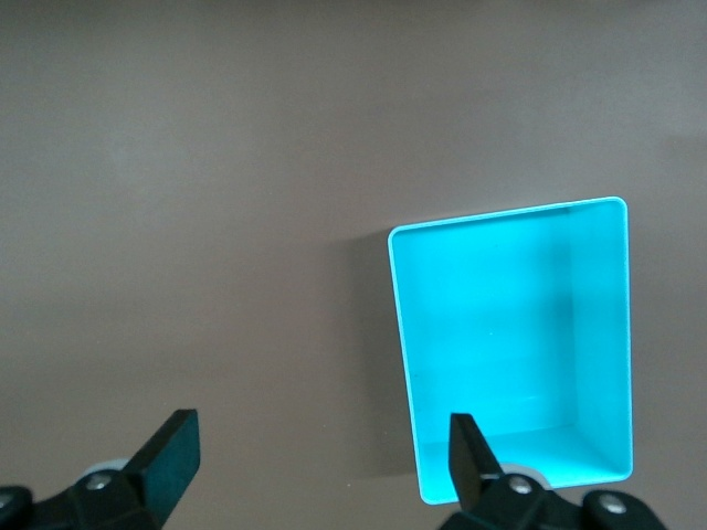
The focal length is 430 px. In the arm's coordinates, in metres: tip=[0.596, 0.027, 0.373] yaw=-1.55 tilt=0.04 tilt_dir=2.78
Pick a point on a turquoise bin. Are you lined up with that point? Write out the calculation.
Turquoise bin: at (512, 298)
Where the gripper would land: (349, 268)
Offset right in the picture: about 0.206 m
Offset up in the picture: about -0.042 m
Picture right, in the arm's axes = (cos(yaw), sin(yaw)) = (cos(-1.55), sin(-1.55)) = (0.021, -1.000)
Picture up, in the arm's axes = (-sin(yaw), cos(yaw)) = (1.000, 0.021)
Move = offset right * picture right + offset up * picture up = 0.206 * (0.021, -1.000) + (-0.042) * (1.000, 0.021) = (-0.038, -0.207) m
Target = tip + move = (0.596, 0.027) + (-0.038, -0.207) = (0.558, -0.180) m
Distance to move = sqrt((-0.038)^2 + (-0.207)^2) = 0.210 m
Lined up (within 0.02 m)? 0.210 >= 0.02, so no
